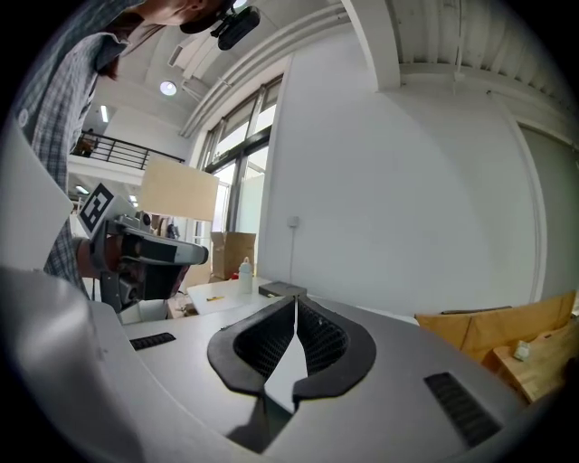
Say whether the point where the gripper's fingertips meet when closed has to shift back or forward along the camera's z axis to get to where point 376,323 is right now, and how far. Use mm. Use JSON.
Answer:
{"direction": "forward", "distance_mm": 351}

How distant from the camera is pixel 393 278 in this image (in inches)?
26.25

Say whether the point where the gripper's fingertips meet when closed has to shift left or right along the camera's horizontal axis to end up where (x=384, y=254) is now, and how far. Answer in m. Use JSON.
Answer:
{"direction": "right", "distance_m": 0.528}

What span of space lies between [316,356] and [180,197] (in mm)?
1960

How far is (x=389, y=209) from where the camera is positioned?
71.5 cm

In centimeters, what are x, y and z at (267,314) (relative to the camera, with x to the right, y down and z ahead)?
(-1.8, 5.5, 8.1)

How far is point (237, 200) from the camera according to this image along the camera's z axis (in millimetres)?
2024

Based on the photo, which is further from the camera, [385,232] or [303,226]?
[303,226]

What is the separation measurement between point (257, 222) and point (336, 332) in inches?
70.68

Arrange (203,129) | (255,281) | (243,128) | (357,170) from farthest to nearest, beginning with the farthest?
(203,129) > (243,128) > (255,281) > (357,170)

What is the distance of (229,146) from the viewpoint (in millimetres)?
2685

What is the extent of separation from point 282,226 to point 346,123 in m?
0.994

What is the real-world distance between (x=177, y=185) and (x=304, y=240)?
1630 mm

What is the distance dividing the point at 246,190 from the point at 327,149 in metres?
1.439

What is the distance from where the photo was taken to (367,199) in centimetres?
78.9

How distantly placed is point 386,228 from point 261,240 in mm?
997

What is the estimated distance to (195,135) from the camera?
3.783m

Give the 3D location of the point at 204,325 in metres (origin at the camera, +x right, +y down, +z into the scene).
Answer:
(-0.339, 0.356, 0.398)

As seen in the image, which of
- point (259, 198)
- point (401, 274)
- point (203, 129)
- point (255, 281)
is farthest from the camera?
point (203, 129)

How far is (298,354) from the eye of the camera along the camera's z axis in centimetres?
32.8

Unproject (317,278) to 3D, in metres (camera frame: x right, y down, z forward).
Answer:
(0.162, 0.337, 0.933)

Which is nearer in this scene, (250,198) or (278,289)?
(278,289)

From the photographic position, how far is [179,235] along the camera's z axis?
296.7 cm

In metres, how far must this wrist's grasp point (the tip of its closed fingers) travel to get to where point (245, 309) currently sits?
0.606

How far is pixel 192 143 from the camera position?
12.651ft

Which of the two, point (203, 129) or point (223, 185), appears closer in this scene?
point (223, 185)

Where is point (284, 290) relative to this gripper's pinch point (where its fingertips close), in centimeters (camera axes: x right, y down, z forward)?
(-5.4, 29.2, 63.8)
